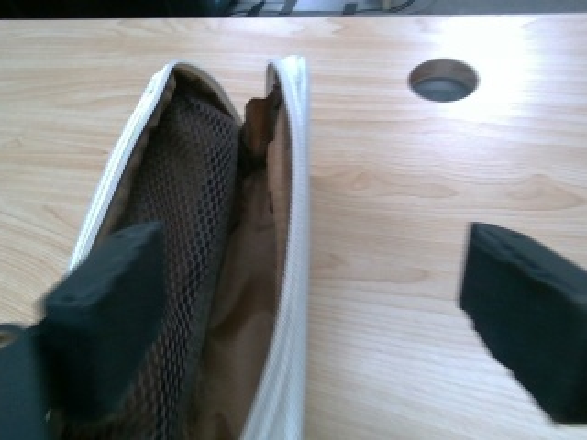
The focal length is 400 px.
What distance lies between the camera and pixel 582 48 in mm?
296

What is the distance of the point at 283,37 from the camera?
363 mm

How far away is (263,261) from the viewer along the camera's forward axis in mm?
234

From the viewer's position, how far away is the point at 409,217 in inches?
9.47

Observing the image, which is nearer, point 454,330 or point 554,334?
point 554,334

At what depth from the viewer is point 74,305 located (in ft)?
0.207

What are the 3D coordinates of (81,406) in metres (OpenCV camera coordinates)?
(-0.036, 0.032, 0.067)

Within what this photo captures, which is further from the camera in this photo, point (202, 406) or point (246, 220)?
point (246, 220)

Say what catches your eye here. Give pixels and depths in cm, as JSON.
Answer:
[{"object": "pencil case", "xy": [213, 239], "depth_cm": 18.9}]

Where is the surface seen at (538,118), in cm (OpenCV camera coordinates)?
(16.1, -6.7, 26.7)

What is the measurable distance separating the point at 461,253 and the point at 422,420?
0.090 metres

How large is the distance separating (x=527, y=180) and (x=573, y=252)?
0.050 m

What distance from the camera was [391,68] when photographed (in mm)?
317

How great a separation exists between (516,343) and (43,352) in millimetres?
85

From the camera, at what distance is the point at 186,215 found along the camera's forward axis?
180mm

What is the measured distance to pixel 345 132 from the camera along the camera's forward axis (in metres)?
0.287

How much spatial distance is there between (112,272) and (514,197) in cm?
23.3

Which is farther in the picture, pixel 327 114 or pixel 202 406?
pixel 327 114
